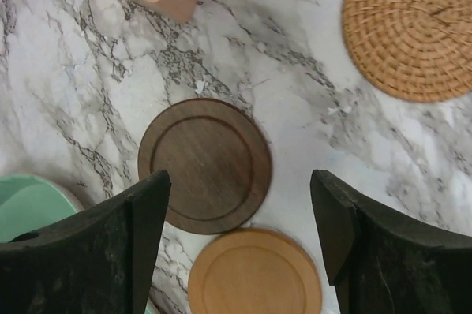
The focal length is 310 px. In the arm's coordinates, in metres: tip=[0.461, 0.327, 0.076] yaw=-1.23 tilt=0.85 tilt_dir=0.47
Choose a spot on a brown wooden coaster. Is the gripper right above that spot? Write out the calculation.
Brown wooden coaster: at (213, 151)
Where the gripper would land: (253, 162)
Offset right in the picture ≈ -0.026 m
Offset up in the picture ≈ 0.007 m
Picture right, in the arm's axes = (cos(yaw), sin(yaw)) = (cos(-1.23), sin(-1.23)) = (0.334, -0.942)
Picture up, in the arm's axes = (-sin(yaw), cos(yaw)) = (0.942, 0.334)
Move = offset right × picture right + offset up × picture up = -0.026 × (0.334, -0.942) + 0.007 × (0.942, 0.334) = (-0.002, 0.027) m
Goal = tip + move = (0.461, 0.327) + (-0.002, 0.027) = (0.459, 0.354) m
Length of the move = √((-0.002)² + 0.027²) = 0.027 m
Lined up (within 0.02 m)? 0.027 ≥ 0.02, so no
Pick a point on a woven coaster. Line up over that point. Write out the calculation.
Woven coaster: at (423, 16)
Where the gripper would land: (253, 162)
Offset right in the picture ≈ 0.099 m
Offset up in the picture ≈ 0.086 m
Picture right, in the arm's axes = (cos(yaw), sin(yaw)) = (cos(-1.23), sin(-1.23)) = (0.334, -0.942)
Picture up, in the arm's axes = (-sin(yaw), cos(yaw)) = (0.942, 0.334)
Move = offset right × picture right + offset up × picture up = 0.099 × (0.334, -0.942) + 0.086 × (0.942, 0.334) = (0.114, -0.065) m
Goal = tip + move = (0.461, 0.327) + (0.114, -0.065) = (0.575, 0.262) m
Length of the move = √(0.114² + (-0.065)²) = 0.131 m
Lined up already (within 0.02 m)? 0.131 ≥ 0.02, so no
